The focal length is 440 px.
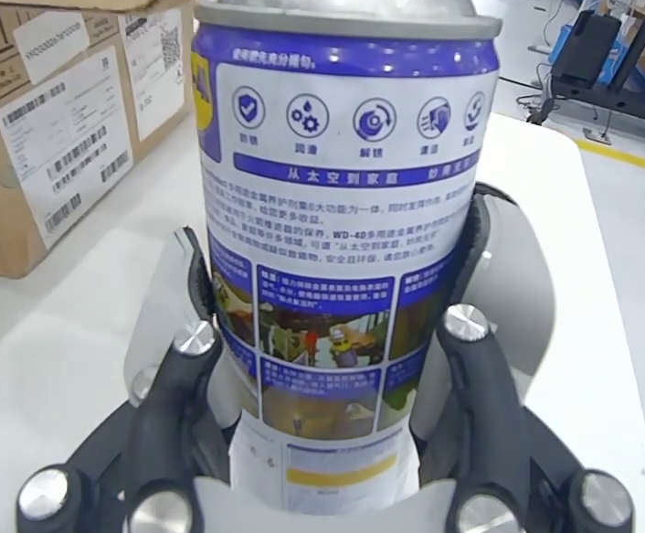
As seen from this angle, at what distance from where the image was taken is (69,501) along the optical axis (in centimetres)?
6.9

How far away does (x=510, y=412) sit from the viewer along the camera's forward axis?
7.2cm

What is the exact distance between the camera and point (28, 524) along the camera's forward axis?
0.07 meters

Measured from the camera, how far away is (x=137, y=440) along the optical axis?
0.07 metres

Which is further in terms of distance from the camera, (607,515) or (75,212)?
(75,212)

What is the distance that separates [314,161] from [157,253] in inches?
9.69

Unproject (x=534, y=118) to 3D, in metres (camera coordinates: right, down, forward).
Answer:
(0.924, -0.644, 1.822)

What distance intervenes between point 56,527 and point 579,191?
45.9cm

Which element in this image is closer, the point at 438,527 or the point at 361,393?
the point at 438,527

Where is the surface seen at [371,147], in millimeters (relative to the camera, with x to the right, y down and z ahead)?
(7, -19, 70)

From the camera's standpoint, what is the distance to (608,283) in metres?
0.33

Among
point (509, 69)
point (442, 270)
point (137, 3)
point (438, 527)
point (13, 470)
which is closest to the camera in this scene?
point (438, 527)

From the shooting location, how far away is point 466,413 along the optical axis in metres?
0.07

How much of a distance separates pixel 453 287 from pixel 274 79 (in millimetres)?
59

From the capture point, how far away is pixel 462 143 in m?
0.08

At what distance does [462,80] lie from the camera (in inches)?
2.73

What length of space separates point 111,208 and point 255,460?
25.0cm

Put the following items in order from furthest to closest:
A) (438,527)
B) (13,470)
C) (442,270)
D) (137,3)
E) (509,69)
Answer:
(509,69) > (13,470) > (137,3) > (442,270) > (438,527)

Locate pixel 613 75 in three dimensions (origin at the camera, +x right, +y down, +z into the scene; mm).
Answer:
(1322, -864, 1828)

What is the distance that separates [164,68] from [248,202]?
0.31 metres

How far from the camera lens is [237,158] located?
0.08 m

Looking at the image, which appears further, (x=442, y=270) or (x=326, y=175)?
(x=442, y=270)
